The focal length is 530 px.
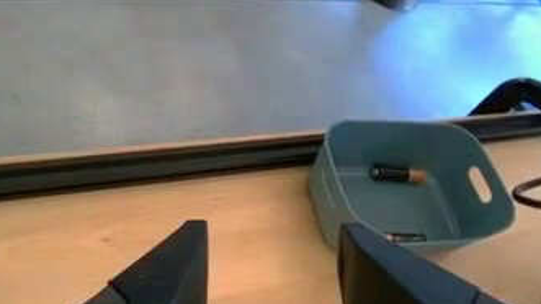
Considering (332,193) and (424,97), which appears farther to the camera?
(424,97)

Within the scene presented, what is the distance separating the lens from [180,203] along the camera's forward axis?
407 mm

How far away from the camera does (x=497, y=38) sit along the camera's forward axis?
2492 mm

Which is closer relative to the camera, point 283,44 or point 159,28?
point 159,28

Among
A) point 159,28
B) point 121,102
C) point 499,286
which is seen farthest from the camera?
point 159,28

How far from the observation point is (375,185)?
0.483m

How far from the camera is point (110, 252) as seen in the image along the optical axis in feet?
1.193

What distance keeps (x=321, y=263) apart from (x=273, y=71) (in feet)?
4.804

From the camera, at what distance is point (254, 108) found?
5.568 ft

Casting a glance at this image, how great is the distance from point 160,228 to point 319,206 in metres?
0.128

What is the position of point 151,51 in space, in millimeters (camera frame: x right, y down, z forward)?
(-391, -327, 1692)

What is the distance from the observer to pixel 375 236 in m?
0.098

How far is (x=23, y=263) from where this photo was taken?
337 mm

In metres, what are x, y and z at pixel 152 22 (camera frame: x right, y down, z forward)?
(-0.405, -0.444, 1.775)

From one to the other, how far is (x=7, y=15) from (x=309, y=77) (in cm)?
101.8

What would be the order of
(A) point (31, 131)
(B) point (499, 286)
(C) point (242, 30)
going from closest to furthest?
(B) point (499, 286) → (A) point (31, 131) → (C) point (242, 30)

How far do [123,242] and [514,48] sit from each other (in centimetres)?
248.5

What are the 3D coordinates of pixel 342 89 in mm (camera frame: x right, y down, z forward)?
(247, -222, 1913)

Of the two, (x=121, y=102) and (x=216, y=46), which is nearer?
(x=121, y=102)

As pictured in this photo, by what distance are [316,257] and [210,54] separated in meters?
1.438

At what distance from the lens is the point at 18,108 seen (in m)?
1.381

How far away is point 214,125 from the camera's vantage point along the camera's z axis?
1.599m

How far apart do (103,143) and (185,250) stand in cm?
139.9
